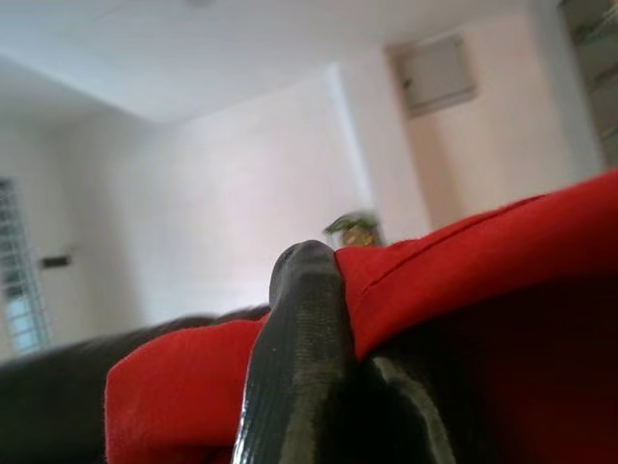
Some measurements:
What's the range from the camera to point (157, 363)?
Looks like 8.3 cm.
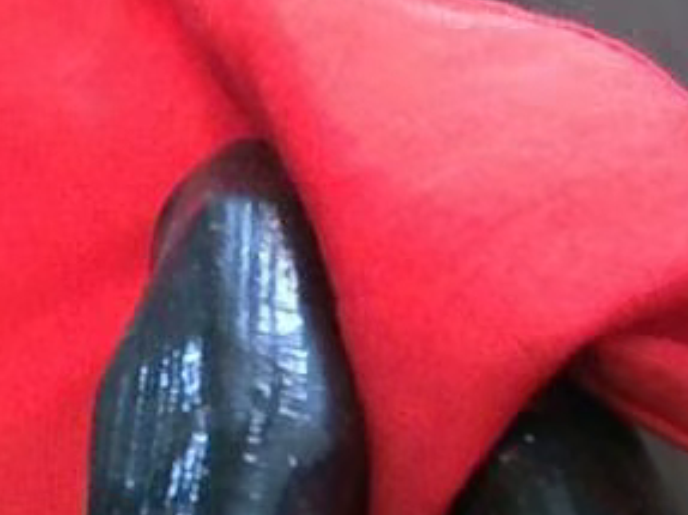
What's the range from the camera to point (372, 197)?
Looks like 6.3 cm.
